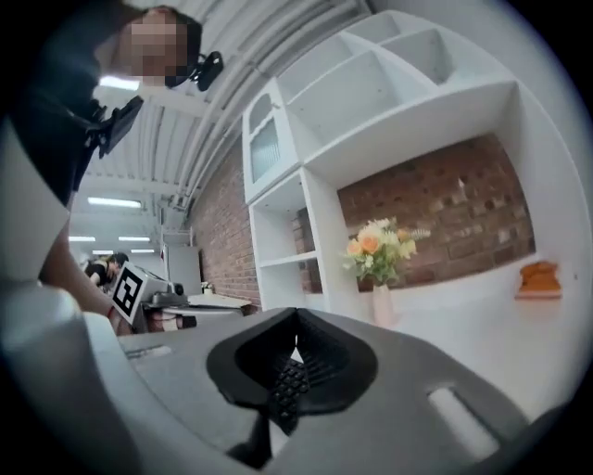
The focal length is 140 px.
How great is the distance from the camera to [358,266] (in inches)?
13.04

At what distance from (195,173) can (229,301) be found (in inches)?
77.40

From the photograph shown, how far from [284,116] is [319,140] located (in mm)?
209

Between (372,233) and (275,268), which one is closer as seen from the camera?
(372,233)

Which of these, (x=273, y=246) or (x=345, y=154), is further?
(x=273, y=246)

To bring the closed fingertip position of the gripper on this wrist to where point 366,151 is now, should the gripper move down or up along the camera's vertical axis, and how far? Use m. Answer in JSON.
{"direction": "up", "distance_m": 0.305}

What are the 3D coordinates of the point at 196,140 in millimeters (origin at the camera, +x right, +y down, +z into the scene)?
(-1198, -1154, 1247)

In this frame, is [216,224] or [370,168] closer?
[370,168]

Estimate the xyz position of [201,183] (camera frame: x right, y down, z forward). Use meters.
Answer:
(-1.706, -0.965, 2.103)

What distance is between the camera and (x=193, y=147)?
1342 millimetres

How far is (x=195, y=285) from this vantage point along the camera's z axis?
6.247ft

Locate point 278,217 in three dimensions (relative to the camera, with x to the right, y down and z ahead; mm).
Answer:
(-91, -94, 648)

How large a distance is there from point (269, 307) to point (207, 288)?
1.591 metres

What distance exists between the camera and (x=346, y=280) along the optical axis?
1.360 feet

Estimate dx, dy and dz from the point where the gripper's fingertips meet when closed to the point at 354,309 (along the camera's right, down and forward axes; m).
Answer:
(0.195, 0.185, 0.308)

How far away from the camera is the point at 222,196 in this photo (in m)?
1.563

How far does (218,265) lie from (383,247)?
1.792 m

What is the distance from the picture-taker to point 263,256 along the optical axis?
53.4cm

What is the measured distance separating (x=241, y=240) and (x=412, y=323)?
1266 millimetres

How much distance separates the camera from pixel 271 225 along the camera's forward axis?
1.967 ft

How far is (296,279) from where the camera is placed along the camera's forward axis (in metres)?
0.643

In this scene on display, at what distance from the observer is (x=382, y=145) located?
32.2cm

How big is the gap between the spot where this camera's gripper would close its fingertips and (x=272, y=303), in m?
0.462

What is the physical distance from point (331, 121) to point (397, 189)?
0.426m

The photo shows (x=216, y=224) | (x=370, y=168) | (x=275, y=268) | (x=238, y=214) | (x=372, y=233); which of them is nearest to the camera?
(x=372, y=233)

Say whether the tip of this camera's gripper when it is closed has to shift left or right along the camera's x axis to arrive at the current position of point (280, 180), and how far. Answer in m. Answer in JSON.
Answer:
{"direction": "left", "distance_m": 0.050}

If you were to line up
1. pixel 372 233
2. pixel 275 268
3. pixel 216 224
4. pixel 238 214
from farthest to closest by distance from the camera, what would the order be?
1. pixel 216 224
2. pixel 238 214
3. pixel 275 268
4. pixel 372 233
